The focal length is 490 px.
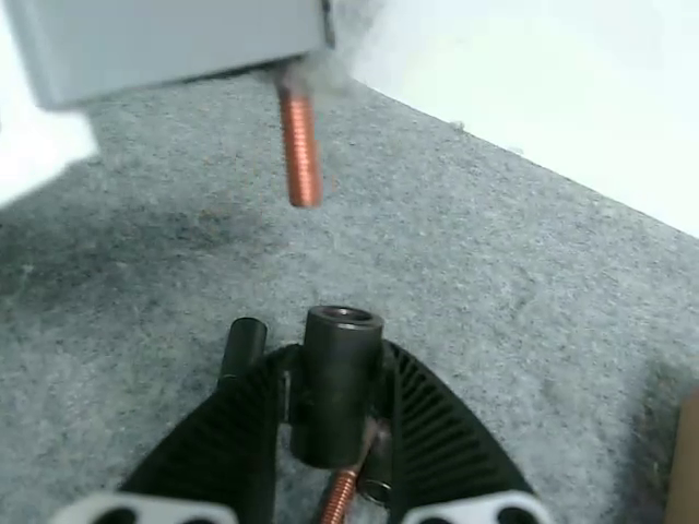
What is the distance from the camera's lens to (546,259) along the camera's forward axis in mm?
337

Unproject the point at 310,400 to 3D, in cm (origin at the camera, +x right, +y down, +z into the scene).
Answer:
(-1.2, 3.3, 11.8)

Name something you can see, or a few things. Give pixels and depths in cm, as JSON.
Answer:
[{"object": "dark sleeve", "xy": [344, 326], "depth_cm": 11.7}, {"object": "bolt", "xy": [298, 147], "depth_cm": 12.0}]

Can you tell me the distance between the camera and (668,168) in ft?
1.262

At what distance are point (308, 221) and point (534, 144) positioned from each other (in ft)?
0.772

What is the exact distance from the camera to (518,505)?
2.92 inches

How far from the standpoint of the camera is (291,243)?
301mm

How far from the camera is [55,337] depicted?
223mm

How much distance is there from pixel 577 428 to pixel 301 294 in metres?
0.153

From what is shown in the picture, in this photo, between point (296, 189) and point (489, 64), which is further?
point (489, 64)

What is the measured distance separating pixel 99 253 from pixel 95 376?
80 millimetres

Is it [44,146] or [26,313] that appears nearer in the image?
[44,146]

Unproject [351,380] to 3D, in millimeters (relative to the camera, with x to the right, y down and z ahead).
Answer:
(-3, 28, 118)

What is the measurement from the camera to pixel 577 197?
411mm

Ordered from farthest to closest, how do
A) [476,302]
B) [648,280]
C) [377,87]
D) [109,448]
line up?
1. [377,87]
2. [648,280]
3. [476,302]
4. [109,448]

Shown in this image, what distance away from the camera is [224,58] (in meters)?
0.080

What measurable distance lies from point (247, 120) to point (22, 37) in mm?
365

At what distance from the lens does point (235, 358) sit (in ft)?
0.711
